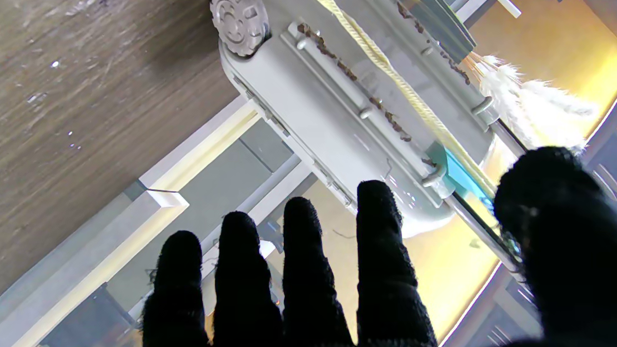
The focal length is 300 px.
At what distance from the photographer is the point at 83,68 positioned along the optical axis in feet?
0.675

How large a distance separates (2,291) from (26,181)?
326 millimetres

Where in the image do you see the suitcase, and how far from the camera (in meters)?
[347,99], 0.264 meters

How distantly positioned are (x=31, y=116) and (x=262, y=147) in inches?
14.85

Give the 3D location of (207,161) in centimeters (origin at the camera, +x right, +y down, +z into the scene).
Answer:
(-18.6, -2.1, 54.8)

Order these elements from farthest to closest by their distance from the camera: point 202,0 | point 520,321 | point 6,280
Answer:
1. point 520,321
2. point 6,280
3. point 202,0

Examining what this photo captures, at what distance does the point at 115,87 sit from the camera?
0.255m

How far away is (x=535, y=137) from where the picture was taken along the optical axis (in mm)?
581

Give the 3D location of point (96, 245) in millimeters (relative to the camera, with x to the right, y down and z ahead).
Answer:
(-351, 119, 479)

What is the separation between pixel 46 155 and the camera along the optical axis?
0.252 metres

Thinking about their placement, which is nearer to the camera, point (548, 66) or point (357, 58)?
point (357, 58)

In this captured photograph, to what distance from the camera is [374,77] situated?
26.0cm

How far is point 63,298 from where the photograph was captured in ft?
1.497

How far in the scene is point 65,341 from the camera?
0.464 metres

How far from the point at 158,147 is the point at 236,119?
0.146m

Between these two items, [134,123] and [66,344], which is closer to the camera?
[134,123]

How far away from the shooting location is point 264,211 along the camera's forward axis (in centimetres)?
55.7

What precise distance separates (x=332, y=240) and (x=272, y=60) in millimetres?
380
